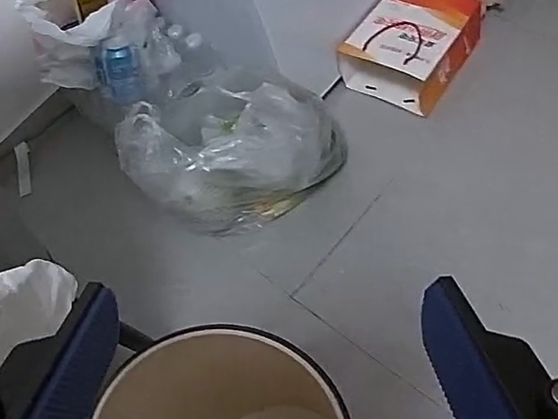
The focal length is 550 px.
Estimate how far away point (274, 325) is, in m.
0.896
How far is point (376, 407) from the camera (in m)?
0.761
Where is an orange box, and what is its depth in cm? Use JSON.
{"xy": [403, 55], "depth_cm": 105.2}
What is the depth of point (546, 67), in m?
1.071
